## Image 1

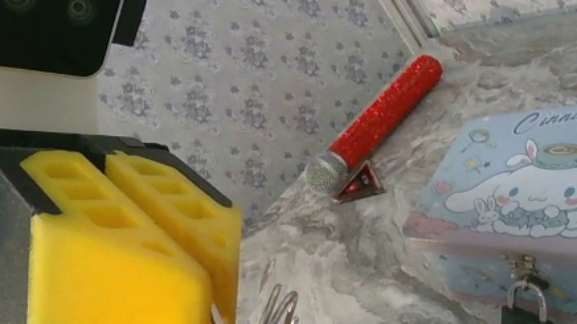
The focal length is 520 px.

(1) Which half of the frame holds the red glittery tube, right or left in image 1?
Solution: Right
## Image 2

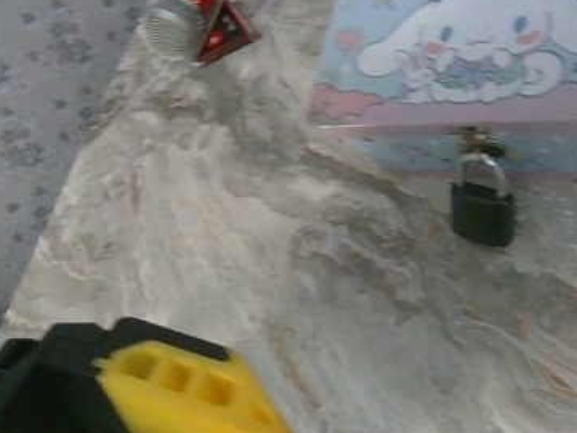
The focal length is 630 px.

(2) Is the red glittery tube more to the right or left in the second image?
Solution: Left
